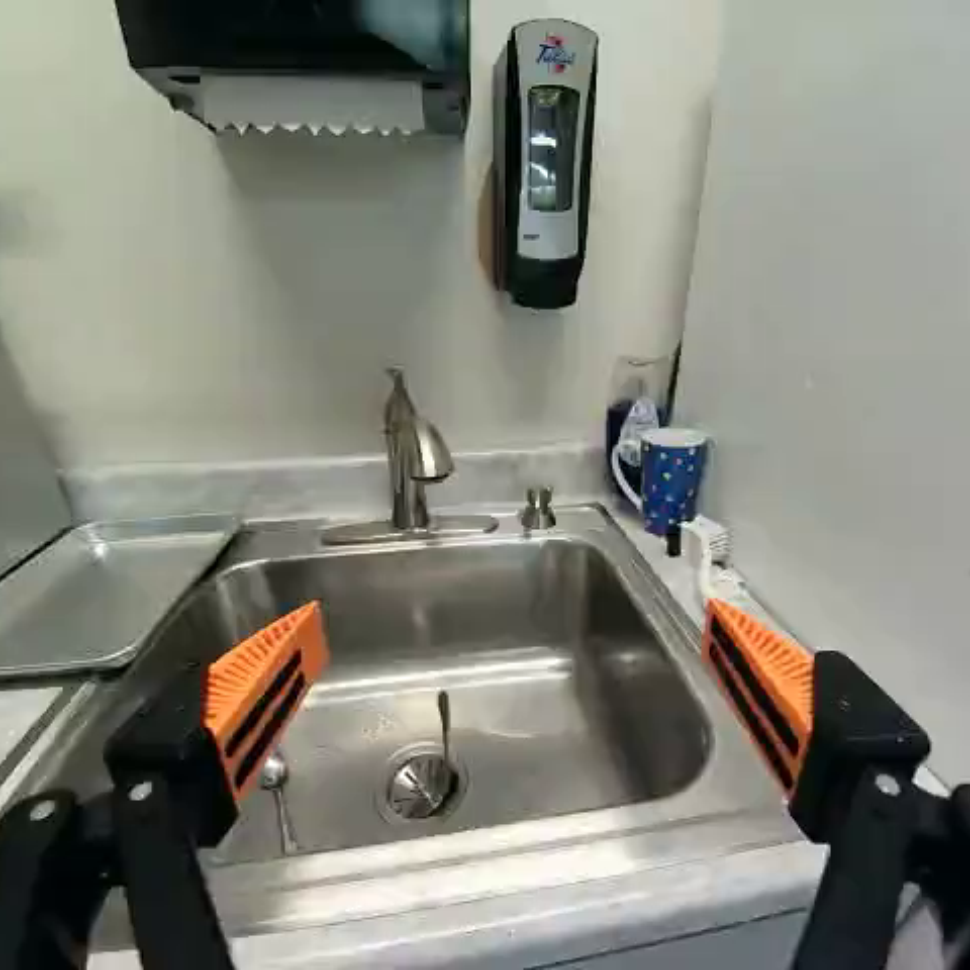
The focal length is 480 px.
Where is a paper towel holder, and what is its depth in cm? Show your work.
Location: (318, 65)
Edge pixels: (134, 67), (467, 67)
Size in the image = 467 - 134 = 333 px
Actual size ~ 28.8 cm
Distance = focal length * actual size / size in the image = 480 * 28.8 / 333 = 41.5 cm
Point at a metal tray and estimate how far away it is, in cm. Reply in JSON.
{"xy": [79, 607], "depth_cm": 55.8}
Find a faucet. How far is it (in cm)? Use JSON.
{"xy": [421, 459], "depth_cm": 48.1}
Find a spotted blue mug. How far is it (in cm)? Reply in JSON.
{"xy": [673, 453], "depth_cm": 65.1}
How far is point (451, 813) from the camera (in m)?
0.564
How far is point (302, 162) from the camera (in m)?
0.610
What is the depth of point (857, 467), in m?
0.424
